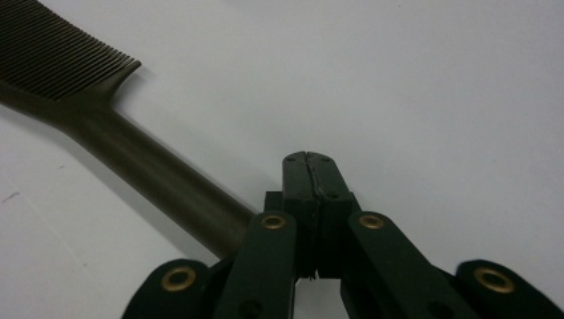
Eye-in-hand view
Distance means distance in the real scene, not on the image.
> For the log: distance between the point at x=76, y=125 and the point at x=452, y=39?
19.2 centimetres
> What's the range from the camera to the point at x=234, y=153?
12.5 centimetres
> Which lies at the greater depth: the spatula handle at x=153, y=180 or the point at x=257, y=129?
the point at x=257, y=129
